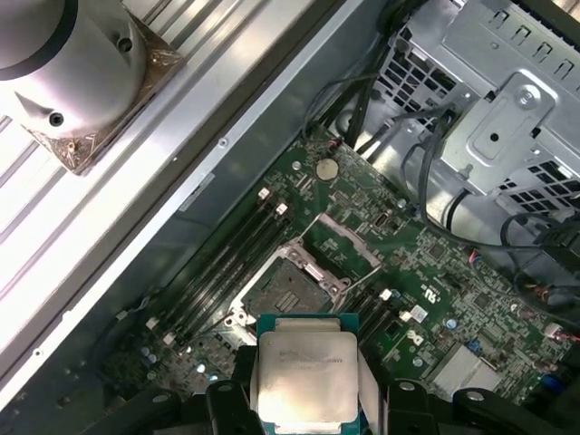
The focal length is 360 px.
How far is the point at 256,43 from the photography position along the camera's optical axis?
36.3cm

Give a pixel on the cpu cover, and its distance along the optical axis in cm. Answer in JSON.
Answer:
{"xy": [357, 244], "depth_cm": 32.2}

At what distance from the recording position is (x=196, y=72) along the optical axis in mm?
363

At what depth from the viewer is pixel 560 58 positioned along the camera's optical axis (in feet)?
0.812

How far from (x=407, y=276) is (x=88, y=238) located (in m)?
0.309

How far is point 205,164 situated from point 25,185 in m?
0.289

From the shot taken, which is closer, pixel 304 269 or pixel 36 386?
pixel 36 386

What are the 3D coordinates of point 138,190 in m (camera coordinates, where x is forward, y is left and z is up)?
(0.357, 0.149, 0.031)

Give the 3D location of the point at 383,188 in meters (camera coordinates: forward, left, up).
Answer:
(0.327, -0.087, 0.030)

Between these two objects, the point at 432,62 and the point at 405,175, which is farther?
the point at 405,175

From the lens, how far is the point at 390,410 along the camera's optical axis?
0.330 feet

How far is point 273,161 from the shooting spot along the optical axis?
328 millimetres

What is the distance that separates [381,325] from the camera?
0.310 m

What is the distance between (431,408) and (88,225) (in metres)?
0.352

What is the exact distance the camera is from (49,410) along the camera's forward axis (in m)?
0.223

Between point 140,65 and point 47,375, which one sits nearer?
point 47,375

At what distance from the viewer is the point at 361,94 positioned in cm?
33.9
